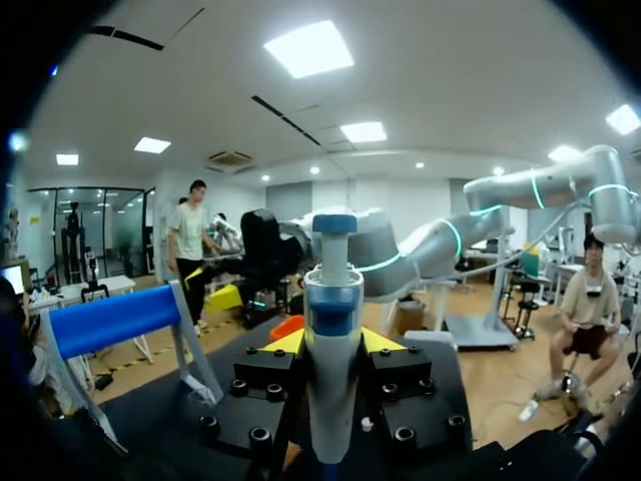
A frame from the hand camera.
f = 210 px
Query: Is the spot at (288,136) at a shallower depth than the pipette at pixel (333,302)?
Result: No.
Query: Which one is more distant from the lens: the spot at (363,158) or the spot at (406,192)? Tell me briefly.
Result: The spot at (406,192), I'd say.
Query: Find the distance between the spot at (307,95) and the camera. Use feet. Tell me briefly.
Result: It's 6.2 feet away.
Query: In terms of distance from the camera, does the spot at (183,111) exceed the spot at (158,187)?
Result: No.
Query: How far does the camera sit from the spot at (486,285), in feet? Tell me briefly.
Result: Somewhere near 12.9 feet.
